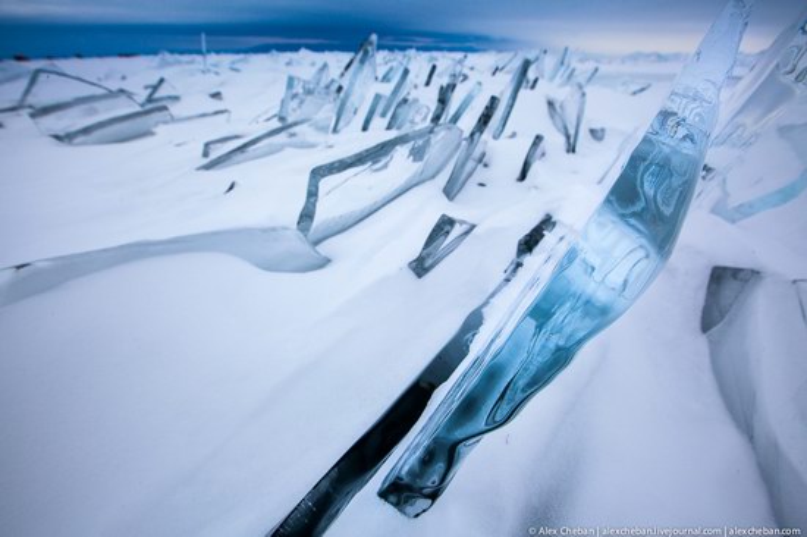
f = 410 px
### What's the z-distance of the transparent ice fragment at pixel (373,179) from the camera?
1.444 meters

